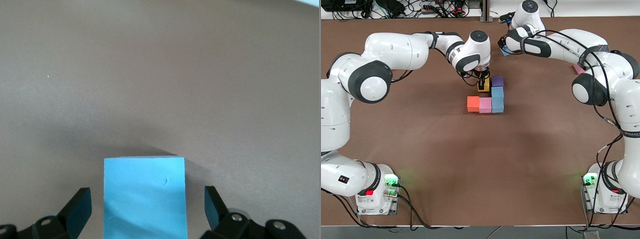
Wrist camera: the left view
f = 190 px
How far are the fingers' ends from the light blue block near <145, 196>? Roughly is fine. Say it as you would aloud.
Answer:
Three centimetres
